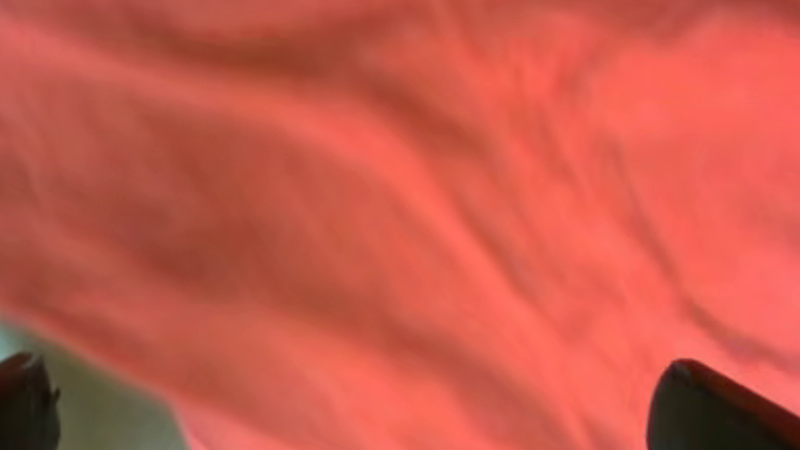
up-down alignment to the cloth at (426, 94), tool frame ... Down 0.027 m.
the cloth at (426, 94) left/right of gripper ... Right.
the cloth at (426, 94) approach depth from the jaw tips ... 0.193 m.
